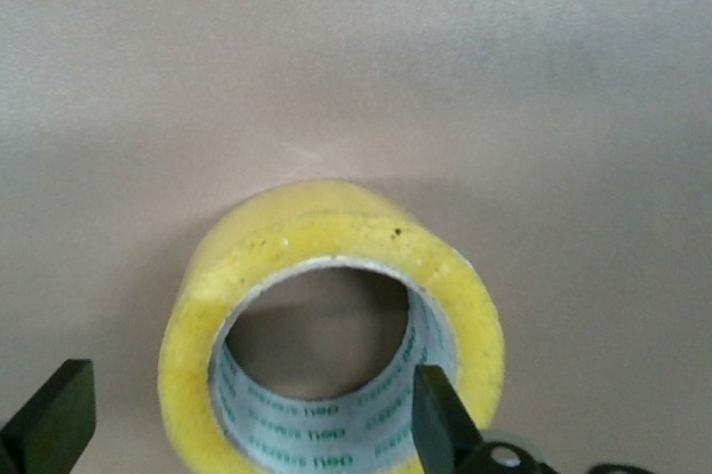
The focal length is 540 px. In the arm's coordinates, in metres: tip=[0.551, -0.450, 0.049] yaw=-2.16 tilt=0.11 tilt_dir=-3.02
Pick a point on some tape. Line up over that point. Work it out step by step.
Tape: pixel (281, 456)
Where the gripper would land: (253, 329)
Gap right in the picture ≈ 0.009 m
Gap up in the picture ≈ -0.026 m
Picture right, in the arm's axes = (cos(yaw), sin(yaw)) = (cos(-2.16), sin(-2.16)) = (-0.556, -0.831)
Picture up, in the arm's axes = (-sin(yaw), cos(yaw)) = (0.831, -0.556)
Move = gap right × picture right + gap up × picture up = 0.009 × (-0.556, -0.831) + (-0.026) × (0.831, -0.556) = (-0.027, 0.007) m
Goal = tip + move = (0.551, -0.450) + (-0.027, 0.007) = (0.524, -0.443) m
Length of the move = √((-0.027)² + 0.007²) = 0.028 m
Lined up already (within 0.02 m)? 0.028 ≥ 0.02, so no
